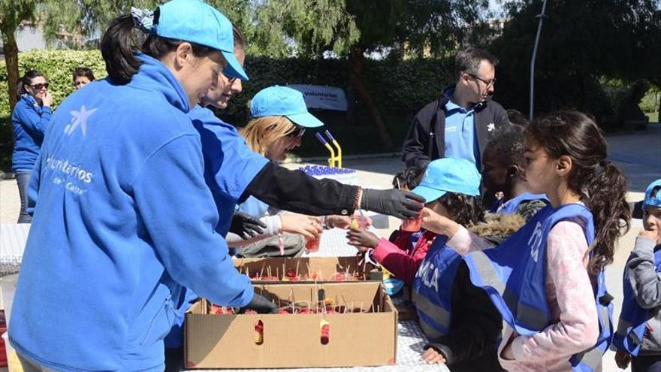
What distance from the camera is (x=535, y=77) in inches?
880

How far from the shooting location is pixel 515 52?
21031 millimetres

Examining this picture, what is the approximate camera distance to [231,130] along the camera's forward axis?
7.39 feet

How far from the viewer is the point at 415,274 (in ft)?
9.56

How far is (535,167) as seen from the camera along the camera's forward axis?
84.1 inches

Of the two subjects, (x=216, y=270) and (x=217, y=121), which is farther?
(x=217, y=121)

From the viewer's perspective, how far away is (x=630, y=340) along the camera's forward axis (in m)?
2.77

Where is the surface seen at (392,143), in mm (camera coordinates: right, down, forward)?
(1605, -1089, 18594)

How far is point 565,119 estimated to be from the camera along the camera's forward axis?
211cm

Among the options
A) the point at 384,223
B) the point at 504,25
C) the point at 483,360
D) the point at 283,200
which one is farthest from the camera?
the point at 504,25

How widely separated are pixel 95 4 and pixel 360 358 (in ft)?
44.7

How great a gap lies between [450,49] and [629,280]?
16144 mm

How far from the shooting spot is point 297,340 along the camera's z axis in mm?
2248

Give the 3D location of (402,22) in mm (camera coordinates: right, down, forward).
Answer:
(1741, -3955, 17422)

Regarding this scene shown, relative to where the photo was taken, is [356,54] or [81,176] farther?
[356,54]

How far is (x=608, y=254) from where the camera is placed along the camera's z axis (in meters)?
1.95

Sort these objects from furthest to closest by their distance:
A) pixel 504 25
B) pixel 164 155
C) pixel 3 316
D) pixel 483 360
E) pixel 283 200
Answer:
pixel 504 25, pixel 3 316, pixel 483 360, pixel 283 200, pixel 164 155

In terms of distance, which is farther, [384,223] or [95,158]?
[384,223]

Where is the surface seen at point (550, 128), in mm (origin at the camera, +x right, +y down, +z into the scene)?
(646, -167, 2105)

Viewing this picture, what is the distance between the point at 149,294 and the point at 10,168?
14591mm

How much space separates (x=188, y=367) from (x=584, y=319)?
1.20 m

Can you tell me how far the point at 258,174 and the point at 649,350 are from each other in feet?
5.50

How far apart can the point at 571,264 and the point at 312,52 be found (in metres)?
16.4
